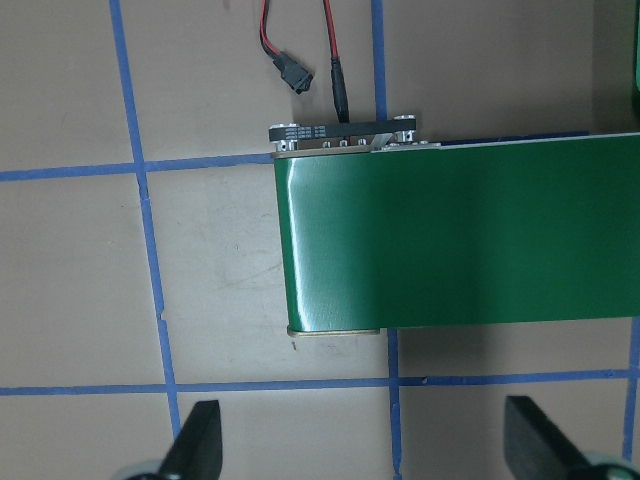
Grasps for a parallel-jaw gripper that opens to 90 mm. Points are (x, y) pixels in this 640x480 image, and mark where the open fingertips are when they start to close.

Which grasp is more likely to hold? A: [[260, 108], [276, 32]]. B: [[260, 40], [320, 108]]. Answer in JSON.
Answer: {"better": "B", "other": "slips"}

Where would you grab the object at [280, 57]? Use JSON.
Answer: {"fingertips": [[278, 92], [305, 54]]}

